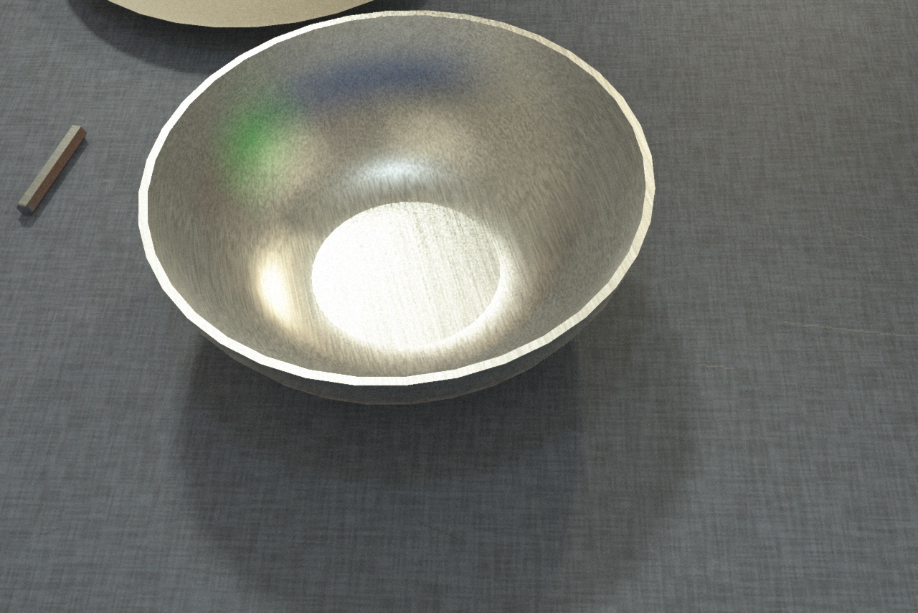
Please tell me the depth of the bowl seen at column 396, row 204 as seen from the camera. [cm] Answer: Around 47.0 cm.
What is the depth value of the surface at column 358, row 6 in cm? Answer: Around 55.2 cm.
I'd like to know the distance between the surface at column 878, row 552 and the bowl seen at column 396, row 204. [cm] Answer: Around 21.3 cm.
